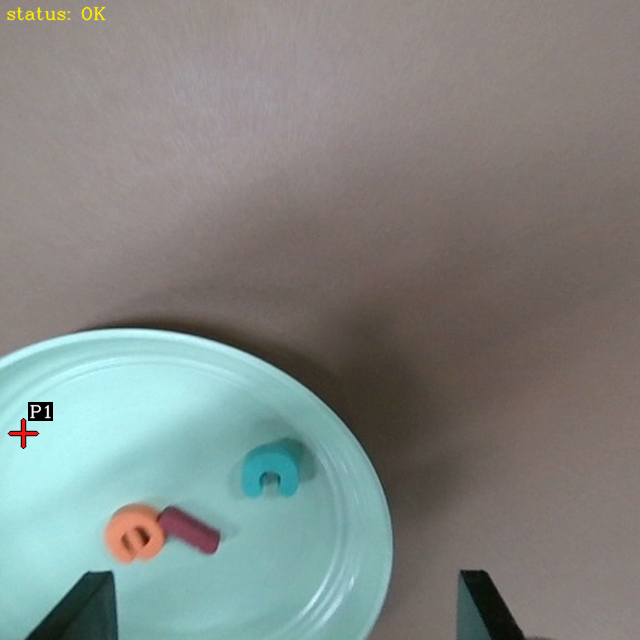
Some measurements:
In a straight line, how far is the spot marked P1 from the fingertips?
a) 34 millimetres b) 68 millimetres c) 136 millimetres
c
